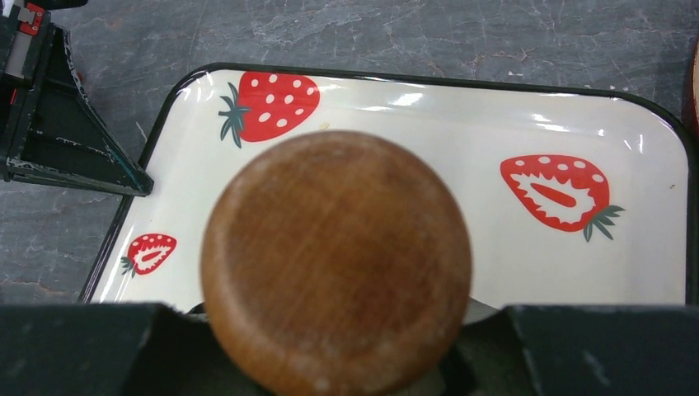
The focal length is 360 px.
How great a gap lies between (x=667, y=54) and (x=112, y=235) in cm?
39.8

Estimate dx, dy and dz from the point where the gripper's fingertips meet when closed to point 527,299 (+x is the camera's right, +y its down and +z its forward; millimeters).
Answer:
(100, 38, 44)

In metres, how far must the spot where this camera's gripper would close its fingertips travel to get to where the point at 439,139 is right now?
0.12

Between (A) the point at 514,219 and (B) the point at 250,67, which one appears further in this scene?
(B) the point at 250,67

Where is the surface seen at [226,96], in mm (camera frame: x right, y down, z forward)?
(-99, -83, 288)

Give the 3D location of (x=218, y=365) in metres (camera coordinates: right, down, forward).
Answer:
(-0.020, 0.025, 0.054)

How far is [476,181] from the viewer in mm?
220

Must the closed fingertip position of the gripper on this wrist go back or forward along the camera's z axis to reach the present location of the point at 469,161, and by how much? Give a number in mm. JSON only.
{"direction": "forward", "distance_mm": 75}

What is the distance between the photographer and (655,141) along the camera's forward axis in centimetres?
19.6

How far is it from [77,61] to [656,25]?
0.50 m

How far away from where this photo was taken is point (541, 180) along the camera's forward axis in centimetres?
21.1

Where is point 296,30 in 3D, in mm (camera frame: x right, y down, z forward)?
(-44, -143, 300)

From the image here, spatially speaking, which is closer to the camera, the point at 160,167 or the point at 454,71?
the point at 454,71

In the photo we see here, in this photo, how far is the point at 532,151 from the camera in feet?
0.71

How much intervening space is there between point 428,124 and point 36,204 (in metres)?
0.34

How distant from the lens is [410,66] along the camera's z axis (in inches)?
10.31

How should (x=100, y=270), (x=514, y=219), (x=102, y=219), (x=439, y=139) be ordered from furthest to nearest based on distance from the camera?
(x=102, y=219) → (x=100, y=270) → (x=439, y=139) → (x=514, y=219)

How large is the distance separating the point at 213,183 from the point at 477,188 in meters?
0.19

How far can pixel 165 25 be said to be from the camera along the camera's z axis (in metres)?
0.34

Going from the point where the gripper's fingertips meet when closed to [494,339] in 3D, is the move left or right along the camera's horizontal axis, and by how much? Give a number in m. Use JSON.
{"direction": "right", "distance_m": 0.019}

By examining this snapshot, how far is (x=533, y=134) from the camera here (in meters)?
0.22

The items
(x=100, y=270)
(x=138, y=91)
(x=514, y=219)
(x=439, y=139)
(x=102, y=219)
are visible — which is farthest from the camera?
(x=138, y=91)

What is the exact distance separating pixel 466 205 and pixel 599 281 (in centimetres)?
7.9

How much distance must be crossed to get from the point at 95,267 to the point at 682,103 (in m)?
0.41

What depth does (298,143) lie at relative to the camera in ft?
0.20

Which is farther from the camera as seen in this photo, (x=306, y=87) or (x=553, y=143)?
(x=306, y=87)

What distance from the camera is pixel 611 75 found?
225 millimetres
